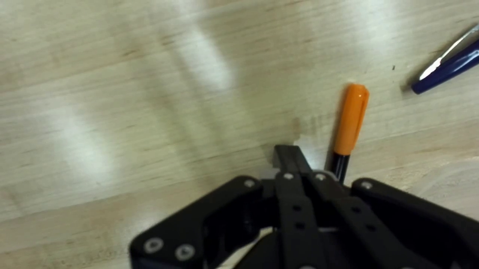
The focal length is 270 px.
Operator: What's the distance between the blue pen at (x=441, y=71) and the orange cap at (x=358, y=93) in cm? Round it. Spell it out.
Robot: Four centimetres
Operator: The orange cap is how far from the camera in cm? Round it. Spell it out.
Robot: Fifteen centimetres
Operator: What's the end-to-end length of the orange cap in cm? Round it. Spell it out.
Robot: Four centimetres
